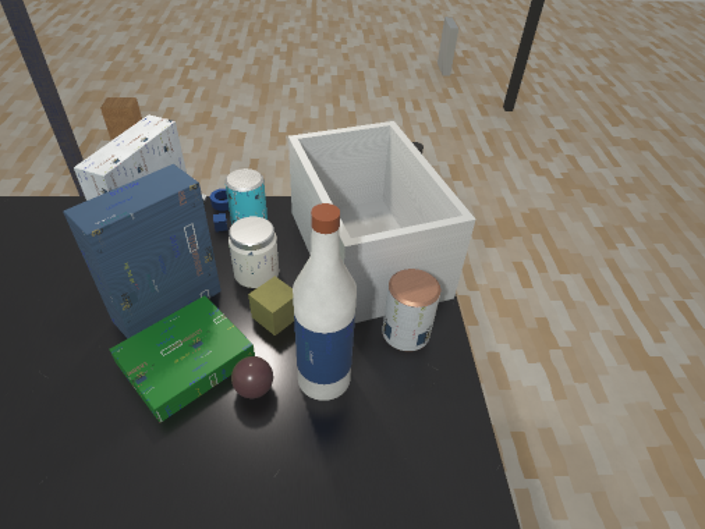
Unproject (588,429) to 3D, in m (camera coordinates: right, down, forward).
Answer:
(0.752, 0.527, 1.621)

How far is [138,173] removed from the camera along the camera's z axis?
30.02 inches

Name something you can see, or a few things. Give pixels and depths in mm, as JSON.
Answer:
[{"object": "box", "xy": [181, 357], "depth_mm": 697}, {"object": "can", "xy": [245, 194], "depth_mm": 846}, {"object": "jar", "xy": [254, 251], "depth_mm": 786}, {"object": "bottle", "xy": [325, 311], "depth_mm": 568}]

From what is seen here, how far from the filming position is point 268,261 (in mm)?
809

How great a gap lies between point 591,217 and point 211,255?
214.2 cm

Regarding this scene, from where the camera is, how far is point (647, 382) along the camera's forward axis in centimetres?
176.2

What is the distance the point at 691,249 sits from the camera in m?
2.283

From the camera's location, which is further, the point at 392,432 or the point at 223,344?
the point at 223,344

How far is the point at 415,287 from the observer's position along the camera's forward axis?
71.0cm

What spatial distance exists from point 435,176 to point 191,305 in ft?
1.414

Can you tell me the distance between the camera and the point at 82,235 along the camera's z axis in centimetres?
61.5

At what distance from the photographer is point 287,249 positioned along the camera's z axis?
916 millimetres

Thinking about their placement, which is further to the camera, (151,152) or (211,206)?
(211,206)

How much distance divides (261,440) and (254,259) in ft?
0.910

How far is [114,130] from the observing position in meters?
2.162

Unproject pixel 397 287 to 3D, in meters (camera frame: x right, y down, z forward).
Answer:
(0.063, 0.032, 0.709)

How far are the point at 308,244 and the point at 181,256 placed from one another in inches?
9.59
